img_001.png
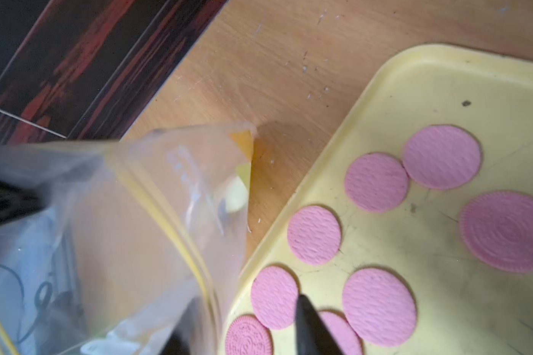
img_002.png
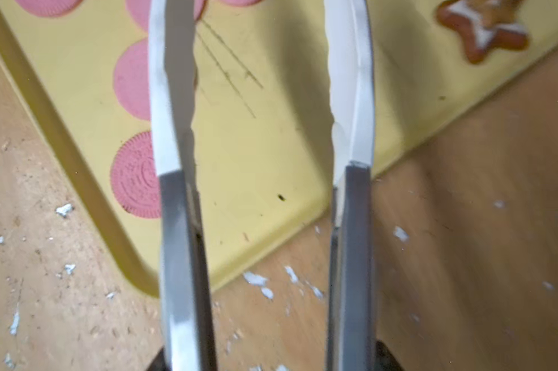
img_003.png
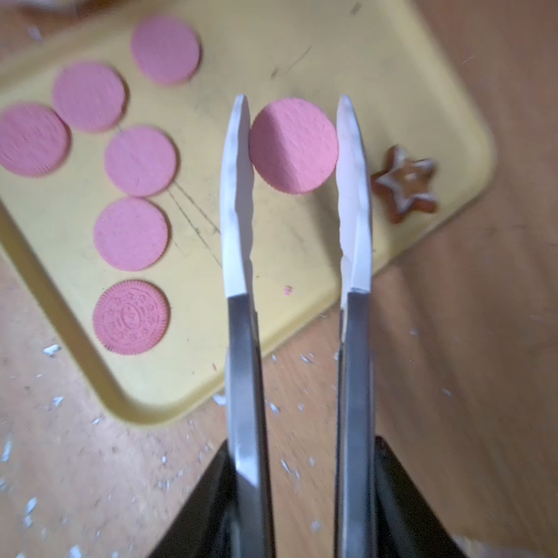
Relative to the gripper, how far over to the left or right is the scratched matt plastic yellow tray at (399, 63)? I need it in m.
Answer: Right: 0.076m.
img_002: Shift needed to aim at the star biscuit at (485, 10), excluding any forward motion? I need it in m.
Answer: Right: 0.116m; up: 0.058m.
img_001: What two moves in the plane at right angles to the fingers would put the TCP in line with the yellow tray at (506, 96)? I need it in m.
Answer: Right: 0.173m; up: 0.049m.
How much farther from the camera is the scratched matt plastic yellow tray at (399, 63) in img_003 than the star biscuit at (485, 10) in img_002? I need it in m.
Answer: 0.032m.
